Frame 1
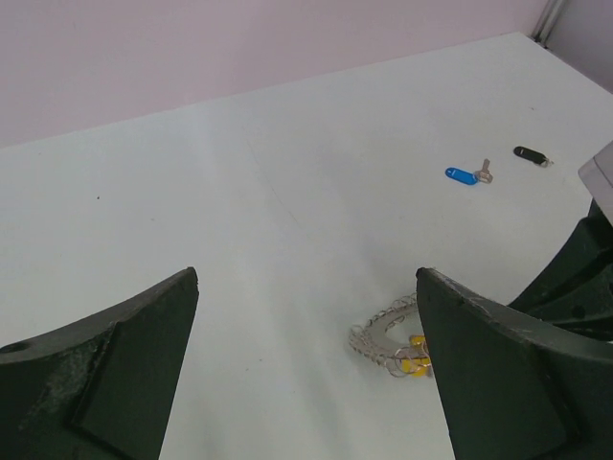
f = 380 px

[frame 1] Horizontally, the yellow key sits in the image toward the right.
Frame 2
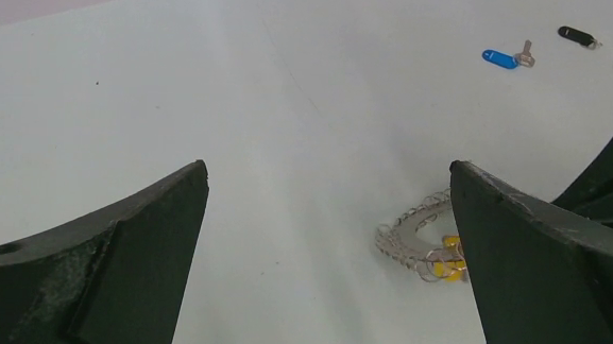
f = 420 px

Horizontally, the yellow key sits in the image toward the right.
